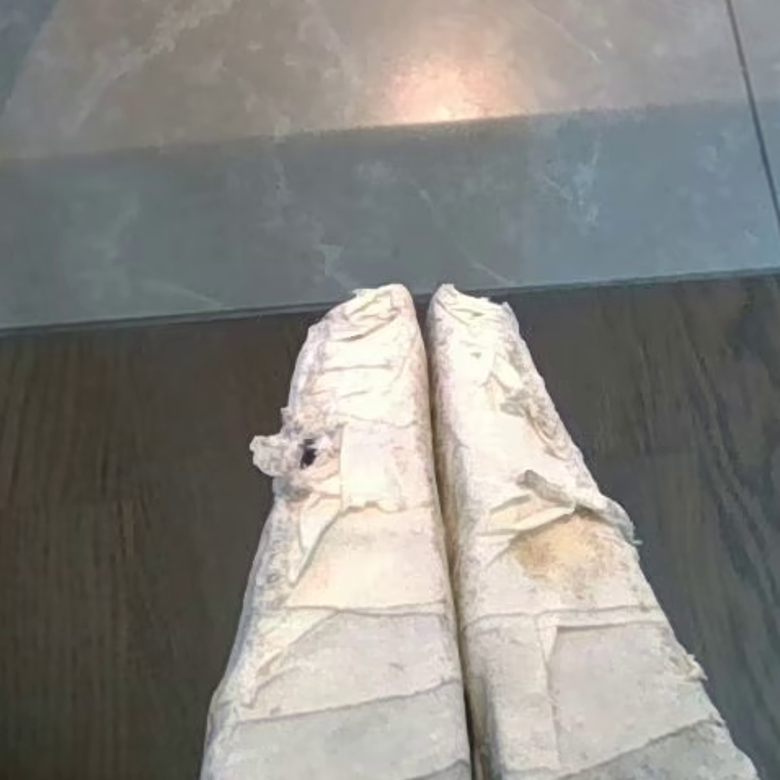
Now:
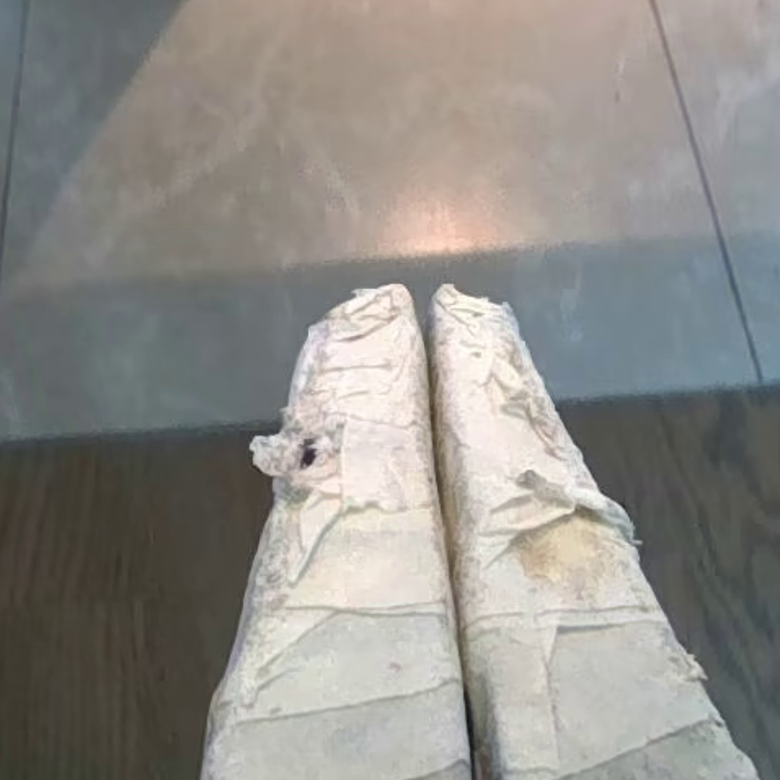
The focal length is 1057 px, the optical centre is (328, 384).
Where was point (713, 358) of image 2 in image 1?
[740, 239]
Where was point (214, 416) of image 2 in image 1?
[203, 304]
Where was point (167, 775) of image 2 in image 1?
[158, 678]
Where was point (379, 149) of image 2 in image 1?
[380, 3]
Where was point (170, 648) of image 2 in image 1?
[161, 551]
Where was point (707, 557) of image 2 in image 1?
[725, 455]
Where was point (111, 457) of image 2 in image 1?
[94, 349]
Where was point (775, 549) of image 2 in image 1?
out of view
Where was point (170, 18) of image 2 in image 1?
out of view
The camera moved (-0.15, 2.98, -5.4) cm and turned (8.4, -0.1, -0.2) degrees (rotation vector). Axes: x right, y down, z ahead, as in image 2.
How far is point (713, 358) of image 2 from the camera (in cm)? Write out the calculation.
Match in image 1: (740, 239)
Lens distortion: small
With the camera's turn undone = (740, 239) rotated by (-8.4, 0.1, 0.2) degrees = (739, 396)
Parallax in y = 396 - 358 = 38 px
Pixels from centre = 396 - 384 = 12 px
Depth = (focal length * move down - pixels from centre * move ahead) / parallax = (1057 * 2.98 - 12 * (-5.4)) / 38 = (3149.86 - (-64.8)) / 38 = 3214.66 / 38 = 84.6 cm
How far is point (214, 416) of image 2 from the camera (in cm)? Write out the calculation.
Match in image 1: (203, 304)
Lens distortion: small
With the camera's turn undone = (203, 304) rotated by (-8.4, 0.1, 0.2) degrees = (205, 459)
Parallax in y = 459 - 416 = 43 px
Pixels from centre = 459 - 384 = 75 px
Depth = (focal length * move down - pixels from centre * move ahead) / parallax = (1057 * 2.98 - 75 * (-5.4)) / 43 = (3149.86 - (-405)) / 43 = 3554.86 / 43 = 82.7 cm
